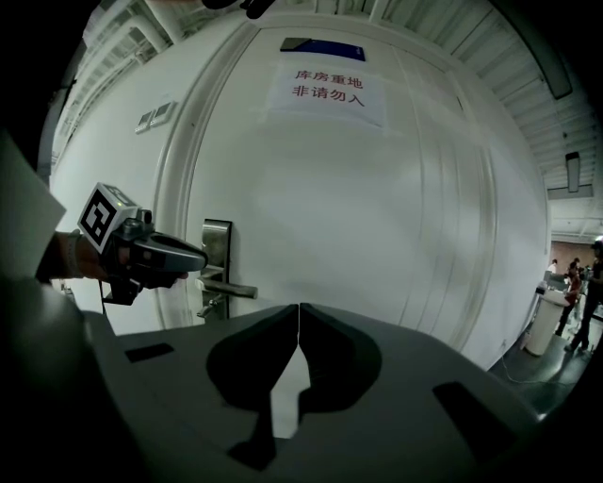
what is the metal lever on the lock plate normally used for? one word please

opening

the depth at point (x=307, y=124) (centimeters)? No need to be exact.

28 centimeters.

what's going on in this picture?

a fisheye view shows a gripper device with a black and white marker cube near the handle of a closed white door, with a few people off in the background on the right.

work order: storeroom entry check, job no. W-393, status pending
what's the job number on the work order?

the job number is W-393.

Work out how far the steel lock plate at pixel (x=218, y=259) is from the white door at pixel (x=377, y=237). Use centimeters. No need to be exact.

36 centimeters.

